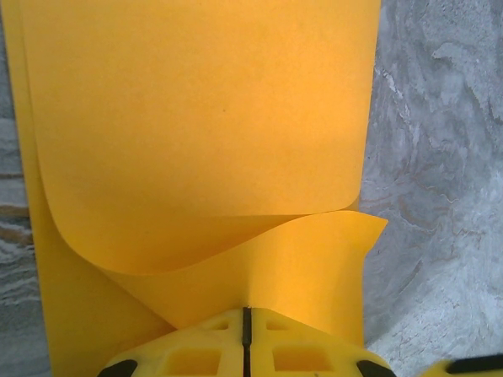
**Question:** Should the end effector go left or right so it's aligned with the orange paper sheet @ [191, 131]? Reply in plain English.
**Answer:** To line up with the orange paper sheet @ [191, 131], the gripper must shift left.

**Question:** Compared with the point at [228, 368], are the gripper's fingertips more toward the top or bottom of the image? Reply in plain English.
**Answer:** The gripper's fingertips are closer to the top edge than the point at [228, 368].

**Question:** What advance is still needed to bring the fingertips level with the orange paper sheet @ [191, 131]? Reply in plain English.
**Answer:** For the fingertips to be even with the orange paper sheet @ [191, 131], the arm must advance 0.005 meters.

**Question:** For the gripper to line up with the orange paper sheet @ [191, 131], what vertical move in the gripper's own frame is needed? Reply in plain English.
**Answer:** In end-effector coordinates, the vertical delta from the gripper's pointing axis to the orange paper sheet @ [191, 131] is 0.054 meters up.

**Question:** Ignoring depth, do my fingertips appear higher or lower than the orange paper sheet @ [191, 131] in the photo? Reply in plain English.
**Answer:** In the photo, the fingertips appear lower than the orange paper sheet @ [191, 131].

